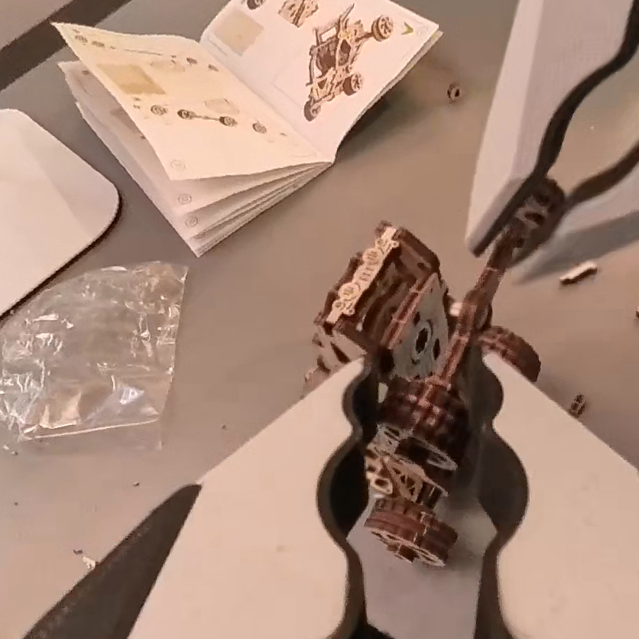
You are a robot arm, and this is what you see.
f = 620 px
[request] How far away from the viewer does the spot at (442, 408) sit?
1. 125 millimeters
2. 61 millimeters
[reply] 1
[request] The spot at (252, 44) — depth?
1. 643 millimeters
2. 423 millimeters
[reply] 2
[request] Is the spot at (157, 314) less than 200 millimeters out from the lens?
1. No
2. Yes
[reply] 1
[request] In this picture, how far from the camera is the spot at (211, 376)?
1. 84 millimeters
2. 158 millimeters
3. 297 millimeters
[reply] 3
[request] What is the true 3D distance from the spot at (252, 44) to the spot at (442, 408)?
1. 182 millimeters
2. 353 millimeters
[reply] 2
